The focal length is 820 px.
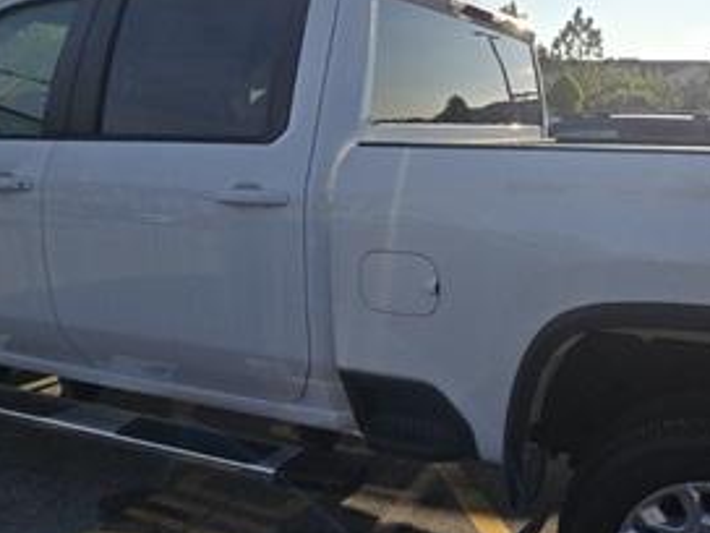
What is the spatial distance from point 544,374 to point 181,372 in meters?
1.52

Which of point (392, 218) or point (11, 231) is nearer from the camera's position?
point (392, 218)

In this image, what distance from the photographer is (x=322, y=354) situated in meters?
2.82

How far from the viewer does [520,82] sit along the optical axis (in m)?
4.19

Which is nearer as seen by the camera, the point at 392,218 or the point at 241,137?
the point at 392,218

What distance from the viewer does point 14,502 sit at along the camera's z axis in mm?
3905

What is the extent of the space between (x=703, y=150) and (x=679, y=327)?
48cm

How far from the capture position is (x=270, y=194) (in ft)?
9.21

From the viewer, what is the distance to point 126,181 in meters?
3.18

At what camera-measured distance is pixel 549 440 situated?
8.72 ft

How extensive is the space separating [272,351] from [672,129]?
5695 millimetres

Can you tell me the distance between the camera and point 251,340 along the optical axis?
2.97 m

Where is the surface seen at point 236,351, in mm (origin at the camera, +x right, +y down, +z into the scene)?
(-391, 301, 3038)

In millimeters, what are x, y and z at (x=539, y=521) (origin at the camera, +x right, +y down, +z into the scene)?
(796, 1090, 3416)

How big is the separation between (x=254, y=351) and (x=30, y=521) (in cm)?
146

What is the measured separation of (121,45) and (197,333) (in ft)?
3.85

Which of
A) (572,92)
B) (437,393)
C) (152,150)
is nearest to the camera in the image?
(437,393)

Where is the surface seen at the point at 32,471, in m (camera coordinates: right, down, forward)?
(-1.45, 0.96, 4.21)

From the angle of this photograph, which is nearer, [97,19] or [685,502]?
[685,502]

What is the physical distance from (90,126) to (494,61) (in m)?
1.78

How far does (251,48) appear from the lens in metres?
3.08

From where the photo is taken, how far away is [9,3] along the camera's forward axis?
149 inches

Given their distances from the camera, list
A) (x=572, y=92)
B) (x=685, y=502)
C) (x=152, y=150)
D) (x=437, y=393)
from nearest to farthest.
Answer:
(x=685, y=502)
(x=437, y=393)
(x=152, y=150)
(x=572, y=92)
